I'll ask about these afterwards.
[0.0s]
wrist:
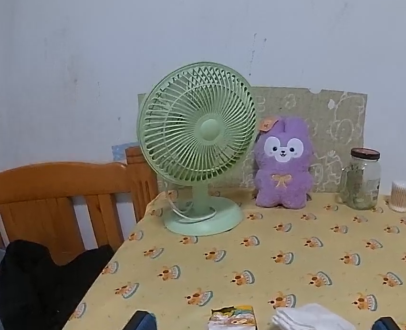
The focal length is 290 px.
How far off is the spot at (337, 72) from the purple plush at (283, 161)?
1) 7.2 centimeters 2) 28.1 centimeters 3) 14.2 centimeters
2
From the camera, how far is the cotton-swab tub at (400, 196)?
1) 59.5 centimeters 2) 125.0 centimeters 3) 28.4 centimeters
1
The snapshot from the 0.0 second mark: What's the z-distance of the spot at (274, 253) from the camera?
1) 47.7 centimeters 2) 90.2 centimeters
1
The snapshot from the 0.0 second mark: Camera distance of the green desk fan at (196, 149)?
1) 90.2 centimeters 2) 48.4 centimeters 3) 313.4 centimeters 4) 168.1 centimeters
2
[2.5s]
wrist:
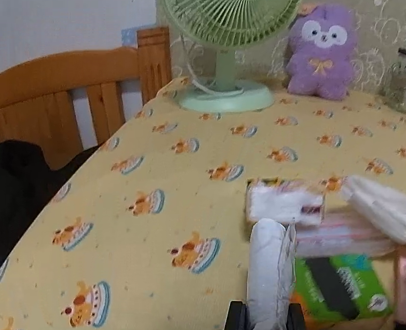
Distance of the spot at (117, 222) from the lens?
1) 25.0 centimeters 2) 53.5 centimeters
1
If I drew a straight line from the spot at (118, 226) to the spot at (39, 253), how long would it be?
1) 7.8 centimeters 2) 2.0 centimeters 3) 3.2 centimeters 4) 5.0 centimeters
1
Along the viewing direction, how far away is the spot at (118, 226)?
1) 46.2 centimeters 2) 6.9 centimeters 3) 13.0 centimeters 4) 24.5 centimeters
4
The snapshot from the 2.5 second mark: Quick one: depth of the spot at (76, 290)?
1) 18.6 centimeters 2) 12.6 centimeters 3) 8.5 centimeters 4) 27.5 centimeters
1
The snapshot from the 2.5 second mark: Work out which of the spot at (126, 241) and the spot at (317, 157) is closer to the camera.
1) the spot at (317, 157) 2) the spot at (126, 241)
2
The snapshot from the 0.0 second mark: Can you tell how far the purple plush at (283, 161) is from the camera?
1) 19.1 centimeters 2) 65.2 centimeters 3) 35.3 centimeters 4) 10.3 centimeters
2
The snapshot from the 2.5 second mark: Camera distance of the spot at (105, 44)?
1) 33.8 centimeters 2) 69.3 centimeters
2
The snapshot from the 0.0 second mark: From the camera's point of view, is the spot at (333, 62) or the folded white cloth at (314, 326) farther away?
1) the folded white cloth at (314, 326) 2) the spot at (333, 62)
2
